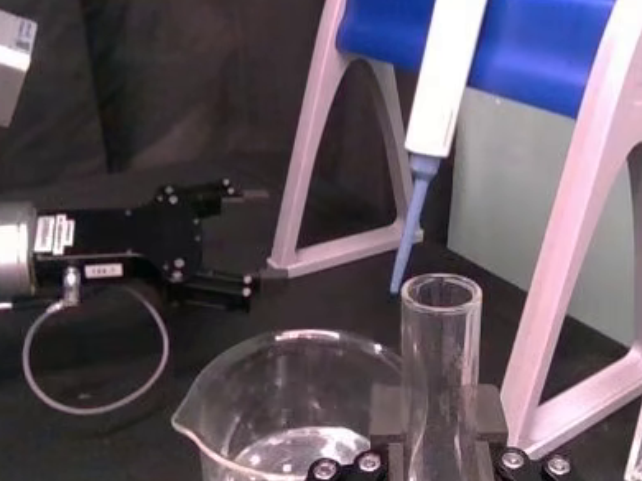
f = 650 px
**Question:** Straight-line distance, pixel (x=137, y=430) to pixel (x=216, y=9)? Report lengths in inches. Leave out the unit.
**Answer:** 22.6

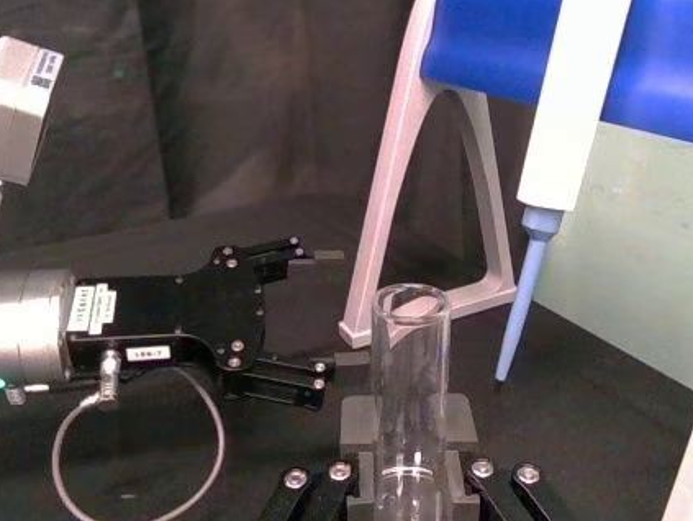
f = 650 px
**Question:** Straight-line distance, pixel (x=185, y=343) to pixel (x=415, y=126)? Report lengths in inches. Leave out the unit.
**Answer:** 9.3

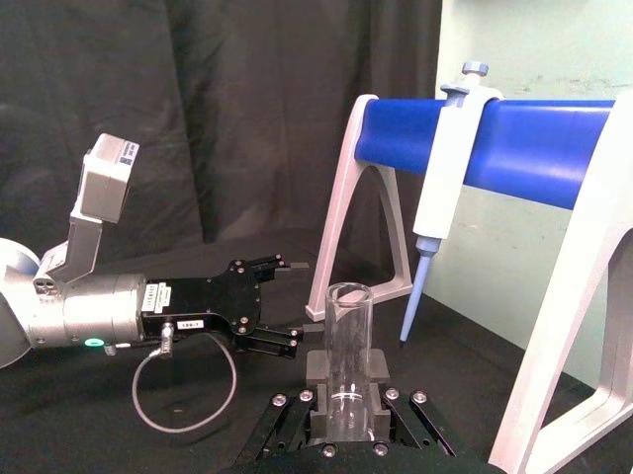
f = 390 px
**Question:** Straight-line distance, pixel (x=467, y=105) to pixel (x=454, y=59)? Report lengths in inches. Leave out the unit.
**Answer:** 23.0

